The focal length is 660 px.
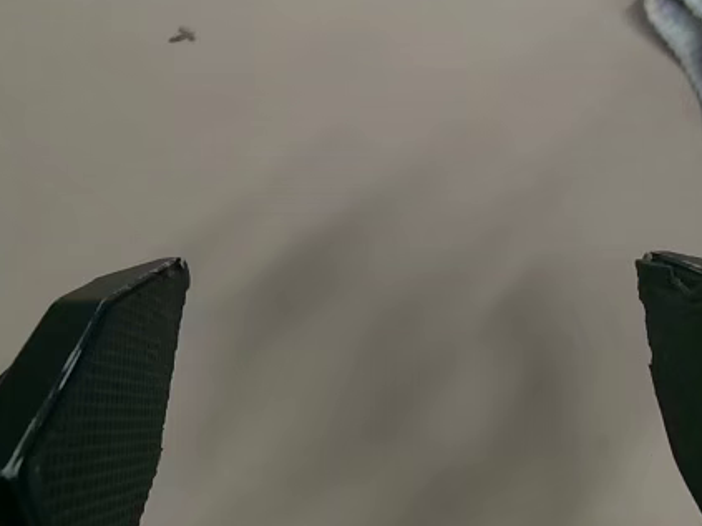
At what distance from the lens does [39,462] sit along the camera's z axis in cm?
5.9

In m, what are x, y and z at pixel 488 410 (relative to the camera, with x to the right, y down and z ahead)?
(0.030, 0.032, 0.146)

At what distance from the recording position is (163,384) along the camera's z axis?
0.09 metres

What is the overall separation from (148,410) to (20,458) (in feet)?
0.09

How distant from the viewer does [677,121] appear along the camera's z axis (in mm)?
214

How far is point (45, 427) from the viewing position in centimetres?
6.1

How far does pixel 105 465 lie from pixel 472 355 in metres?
0.10

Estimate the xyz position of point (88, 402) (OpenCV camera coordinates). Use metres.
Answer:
(-0.027, 0.014, 0.068)

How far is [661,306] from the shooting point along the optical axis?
0.09 meters

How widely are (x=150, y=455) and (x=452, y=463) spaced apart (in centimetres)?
7.1

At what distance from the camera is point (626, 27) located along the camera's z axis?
23.3 centimetres

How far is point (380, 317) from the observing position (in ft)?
0.55

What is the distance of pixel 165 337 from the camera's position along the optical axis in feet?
0.31

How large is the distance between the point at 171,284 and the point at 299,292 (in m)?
0.07

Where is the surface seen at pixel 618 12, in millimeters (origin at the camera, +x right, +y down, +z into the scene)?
(100, -94, 237)

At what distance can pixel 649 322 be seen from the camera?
9.6cm
